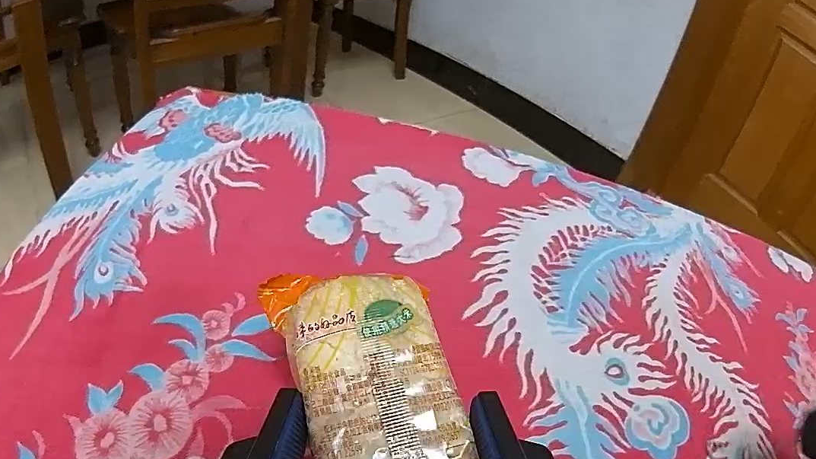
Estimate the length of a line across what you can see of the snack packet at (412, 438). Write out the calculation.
Physical span ≈ 3.8 cm
Opposite edges: (314, 458), (470, 427)
Span in pixels = √((470 - 314)² + (458 - 427)²) = 159 px
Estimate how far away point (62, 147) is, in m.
0.882
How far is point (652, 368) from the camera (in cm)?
19.2
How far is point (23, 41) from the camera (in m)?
0.653
